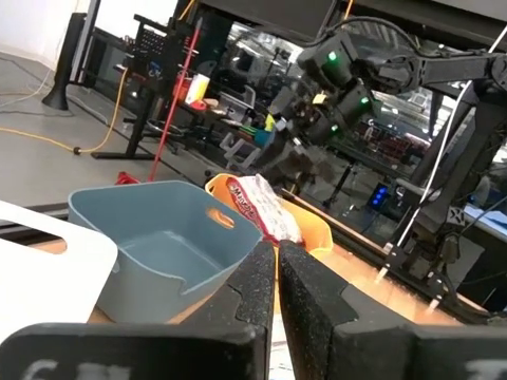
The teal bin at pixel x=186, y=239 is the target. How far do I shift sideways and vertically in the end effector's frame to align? Left: 3.7 in, then down: 7.1 in
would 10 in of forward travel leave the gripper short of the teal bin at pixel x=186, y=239 Yes
